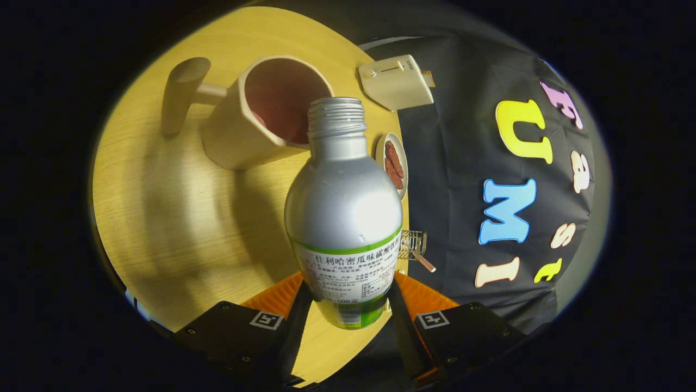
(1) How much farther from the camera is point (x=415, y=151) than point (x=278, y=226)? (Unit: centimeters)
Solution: 44.0 cm.
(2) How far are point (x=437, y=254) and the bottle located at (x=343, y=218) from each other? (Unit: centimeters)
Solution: 77.8 cm.
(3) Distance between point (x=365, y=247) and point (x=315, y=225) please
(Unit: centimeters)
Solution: 2.5 cm.
